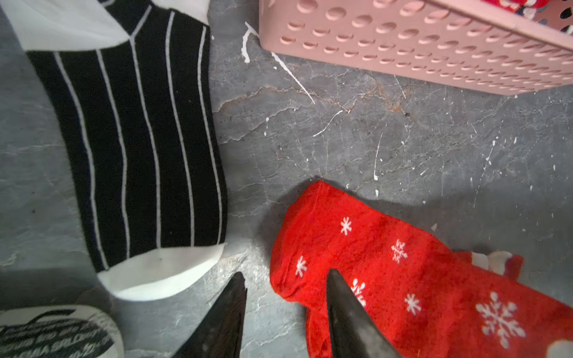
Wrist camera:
How far left or right of the fingertips is the basket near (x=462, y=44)? [centimeters]
Answer:
10.5 centimetres to the right
What's the forward offset of the basket from the fingertips along the tool axis? [centimeters]
Answer:
about 7.5 centimetres
Fingertips: closer than 24 centimetres to the red snowflake sock near (x=444, y=308)? Answer yes or no.
Answer:
yes
How much do I need to move up or down, in my own frame, to center the gripper on the basket? [centimeters]
Answer:
9.7 centimetres up
